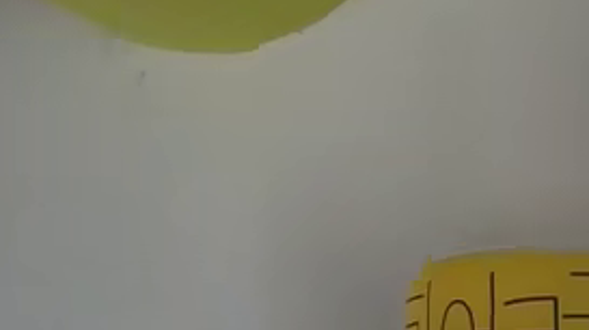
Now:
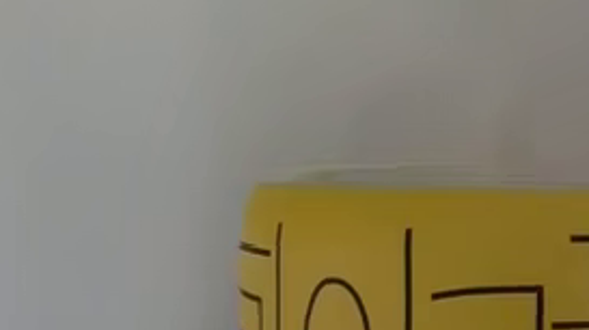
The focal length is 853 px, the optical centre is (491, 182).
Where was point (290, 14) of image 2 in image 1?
[466, 162]
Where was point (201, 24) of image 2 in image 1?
[405, 167]
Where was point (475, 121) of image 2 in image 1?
out of view
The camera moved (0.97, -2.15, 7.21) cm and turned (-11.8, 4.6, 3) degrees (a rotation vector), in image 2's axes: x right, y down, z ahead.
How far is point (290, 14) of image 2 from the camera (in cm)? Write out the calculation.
In image 1: (466, 162)
Lens distortion: small
Corrected for the turn = (466, 162) rotated by (11.8, -4.6, -3) degrees = (390, -15)
Disparity in x = 390 − 290 = 100 px
Pixels from centre = 390 − 491 = -101 px
Depth = (focal length × move right − pixels from centre × move ahead) ÷ disparity = (853 × 0.97 − (-101) × 7.21) ÷ 100 = (827.41 − (-728.21)) ÷ 100 = 1555.62 ÷ 100 = 15.6 cm
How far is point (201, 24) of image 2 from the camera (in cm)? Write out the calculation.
In image 1: (405, 167)
Lens distortion: small
Corrected for the turn = (405, 167) rotated by (11.8, -4.6, -3) degrees = (326, -7)
Disparity in x = 326 − 201 = 125 px
Pixels from centre = 326 − 491 = -165 px
Depth = (focal length × move right − pixels from centre × move ahead) ÷ disparity = (853 × 0.97 − (-165) × 7.21) ÷ 125 = (827.41 − (-1189.65)) ÷ 125 = 2017.06 ÷ 125 = 16.1 cm
